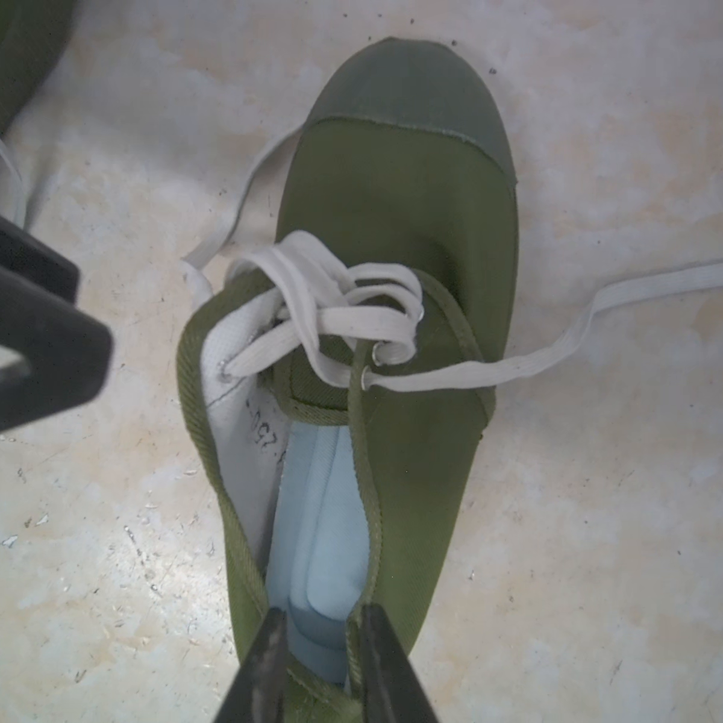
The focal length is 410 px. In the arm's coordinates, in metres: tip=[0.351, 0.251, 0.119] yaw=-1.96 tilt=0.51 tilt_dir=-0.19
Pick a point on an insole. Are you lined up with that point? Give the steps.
Insole: pixel (318, 553)
Where the gripper would land: (345, 527)
Gap right in the image: about -0.010 m
Gap up in the image: about -0.010 m
Image right, in the arm's axes = (cos(yaw), sin(yaw)) = (cos(-1.96), sin(-1.96)) = (-0.379, -0.925)
Image up, in the arm's axes = (-sin(yaw), cos(yaw)) = (0.925, -0.379)
Move = gap right * image right + gap up * image up = -0.010 * (-0.379, -0.925) + (-0.010) * (0.925, -0.379) = (-0.005, 0.013) m
New position = tip + move = (0.351, 0.251) + (-0.005, 0.013) = (0.346, 0.264) m
Length of the move = sqrt((-0.005)^2 + 0.013^2) = 0.014 m
Lined up (within 0.02 m)? 0.014 < 0.02, so yes
